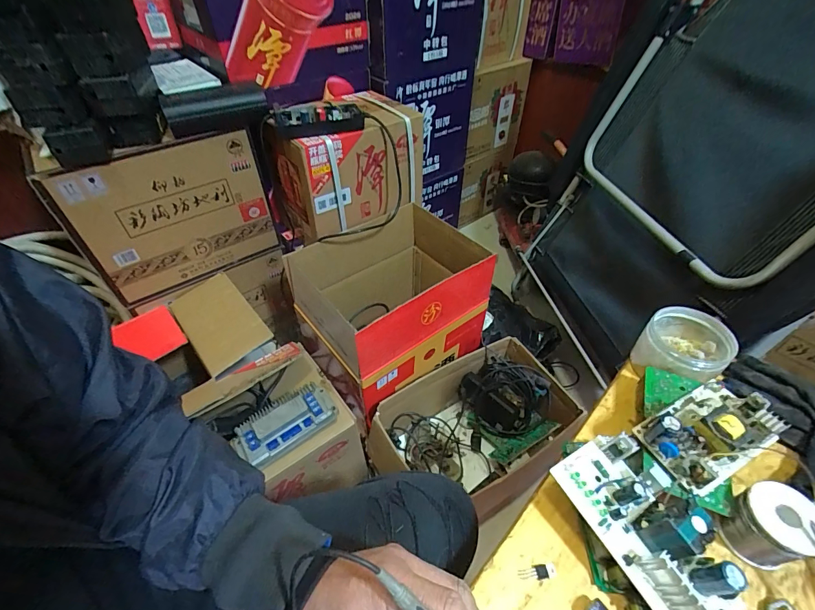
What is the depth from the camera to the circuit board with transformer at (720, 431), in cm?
35.4
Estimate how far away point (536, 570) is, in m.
0.317
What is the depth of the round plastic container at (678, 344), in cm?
44.0
